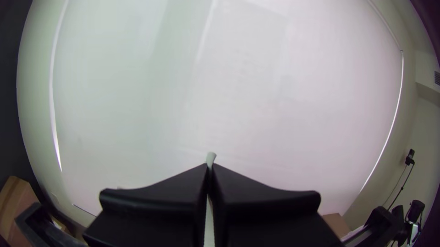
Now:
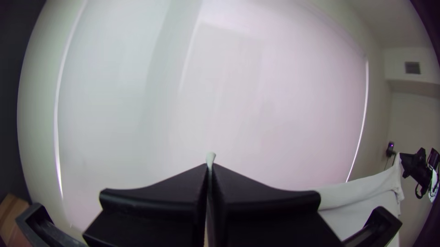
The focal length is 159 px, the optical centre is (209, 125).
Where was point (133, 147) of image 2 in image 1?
[134, 124]
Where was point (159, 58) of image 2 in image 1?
[171, 10]
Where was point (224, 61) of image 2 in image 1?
[259, 20]
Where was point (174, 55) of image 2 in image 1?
[192, 7]
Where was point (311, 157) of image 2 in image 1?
[342, 151]
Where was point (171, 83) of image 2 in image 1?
[186, 41]
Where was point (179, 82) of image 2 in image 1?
[197, 41]
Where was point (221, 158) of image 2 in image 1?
[245, 144]
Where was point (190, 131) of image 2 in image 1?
[209, 106]
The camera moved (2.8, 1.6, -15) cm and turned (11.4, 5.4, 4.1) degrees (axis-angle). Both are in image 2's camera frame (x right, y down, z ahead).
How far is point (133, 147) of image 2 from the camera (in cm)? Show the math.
Same point in image 1: (134, 124)
Lens distortion: too large to triangulate
Depth ≈ 57.3 cm
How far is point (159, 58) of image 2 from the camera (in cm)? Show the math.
Same point in image 1: (171, 10)
Lens distortion: too large to triangulate
Depth ≈ 54.3 cm
